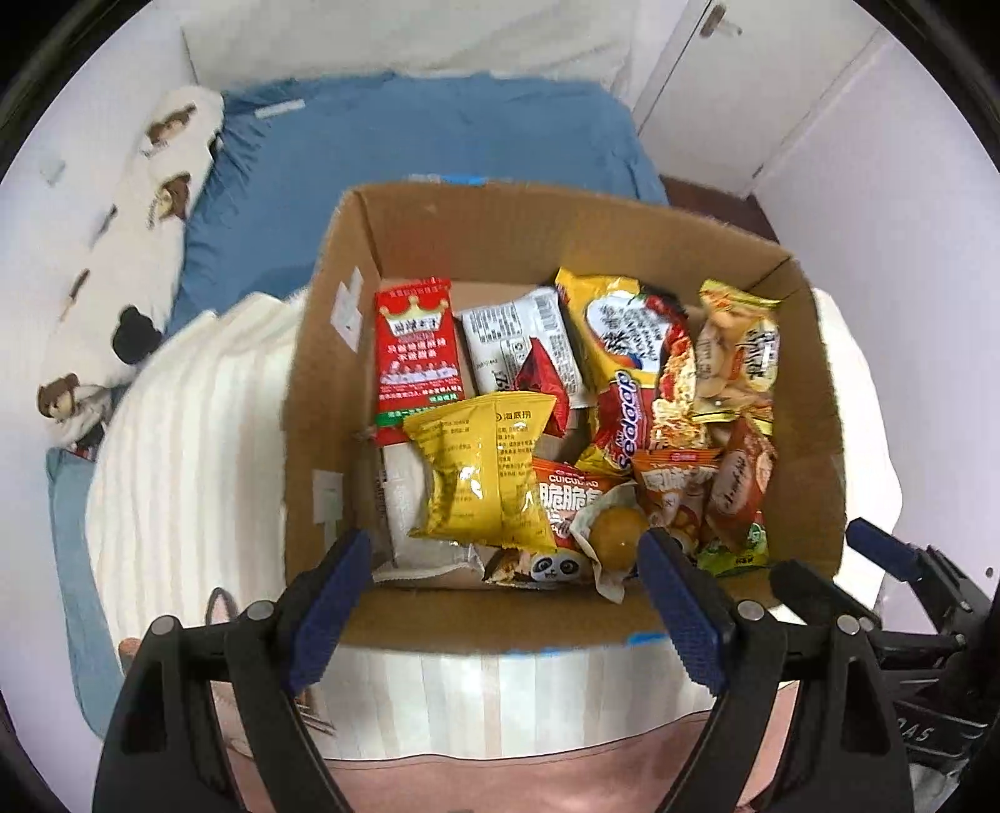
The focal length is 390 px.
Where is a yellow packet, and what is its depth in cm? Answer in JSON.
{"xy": [477, 444], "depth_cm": 19.6}
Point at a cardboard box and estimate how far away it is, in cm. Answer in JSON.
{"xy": [498, 238], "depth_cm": 24.6}
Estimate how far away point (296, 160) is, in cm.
71.0
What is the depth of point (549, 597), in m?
0.23
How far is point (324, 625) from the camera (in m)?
0.08
